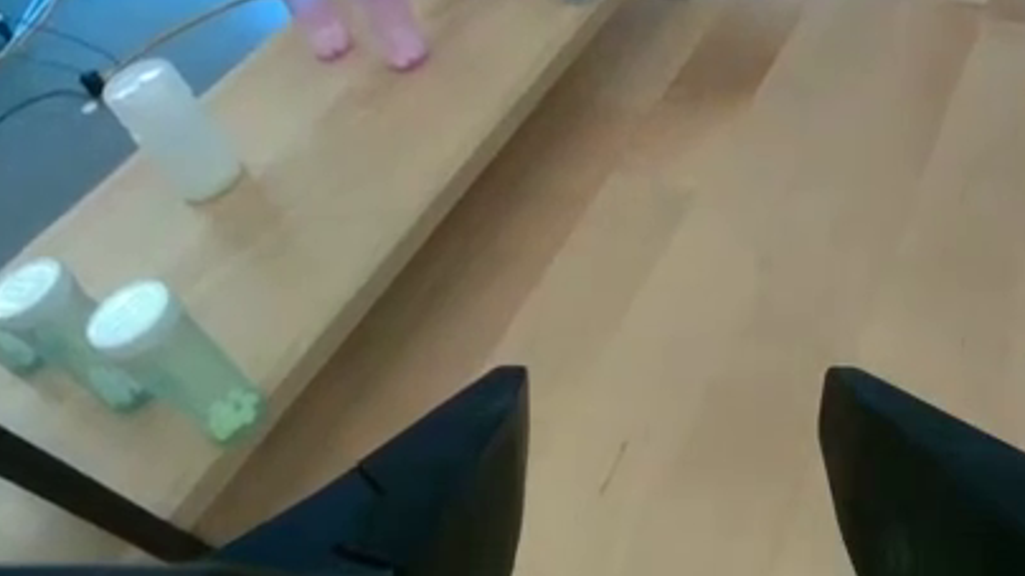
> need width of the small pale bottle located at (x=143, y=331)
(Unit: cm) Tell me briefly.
Just about 2.4 cm.
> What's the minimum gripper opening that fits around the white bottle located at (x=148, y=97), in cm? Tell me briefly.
Around 3.5 cm, I'd say.
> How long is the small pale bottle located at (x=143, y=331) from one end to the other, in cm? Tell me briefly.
I make the small pale bottle located at (x=143, y=331) about 6.7 cm.
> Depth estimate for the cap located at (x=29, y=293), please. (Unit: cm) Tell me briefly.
I'd estimate 27.4 cm.
